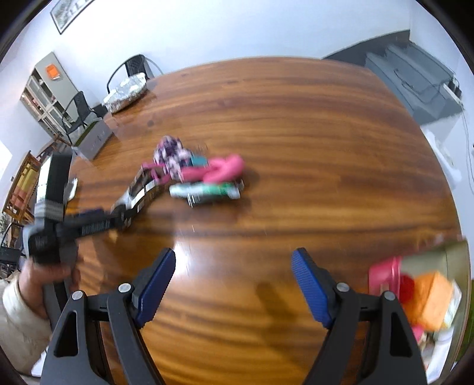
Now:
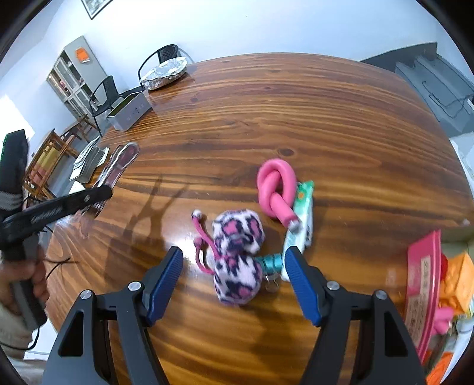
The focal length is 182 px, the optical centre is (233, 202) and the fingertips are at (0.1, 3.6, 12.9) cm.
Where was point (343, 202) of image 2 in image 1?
[295, 230]
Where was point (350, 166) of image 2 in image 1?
[305, 189]
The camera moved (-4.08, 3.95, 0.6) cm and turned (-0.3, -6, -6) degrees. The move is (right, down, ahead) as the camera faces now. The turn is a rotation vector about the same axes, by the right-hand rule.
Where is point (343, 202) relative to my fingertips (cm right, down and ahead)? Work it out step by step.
In image 1: (295, 230)
Lens distortion: noticeable, but triangulation still works here
With the camera's turn undone = (295, 230) rotated by (0.3, 6, 6) degrees = (314, 238)
Parallax in y = 238 - 202 = 36 px
Pixels from centre = 238 - 202 = 36 px
Depth = (focal length · move down - pixels from centre · move ahead) / parallax = (182 · 3.95 - 36 · 0.6) / 36 = (718.9 - 21.6) / 36 = 697.3 / 36 = 19.4 cm
Right of the camera ≈ 13.5 cm
Down from the camera ≈ 0.1 cm
Offset = (right, down, depth) - fingertips = (13.5, 0.1, 19.4) - (0.1, 3.6, 12.9) = (13.4, -3.5, 6.5) cm
Between the fingers? no
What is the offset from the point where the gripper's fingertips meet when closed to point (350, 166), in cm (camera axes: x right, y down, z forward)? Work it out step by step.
In image 1: (305, 189)
Lens distortion: too large to triangulate
Estimated depth ≈ 20.4 cm
Right of the camera ≈ 15.7 cm
Down from the camera ≈ -4.7 cm
Offset = (right, down, depth) - fingertips = (15.7, -4.7, 20.4) - (0.1, 3.6, 12.9) = (15.6, -8.3, 7.5) cm
Between the fingers? no
